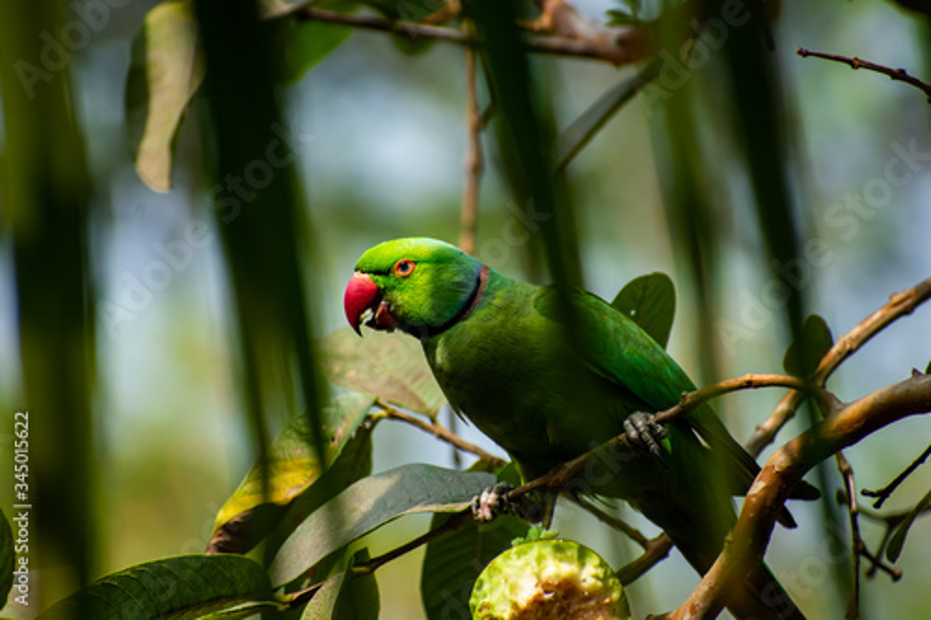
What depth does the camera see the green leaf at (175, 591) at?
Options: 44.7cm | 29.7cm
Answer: 44.7cm
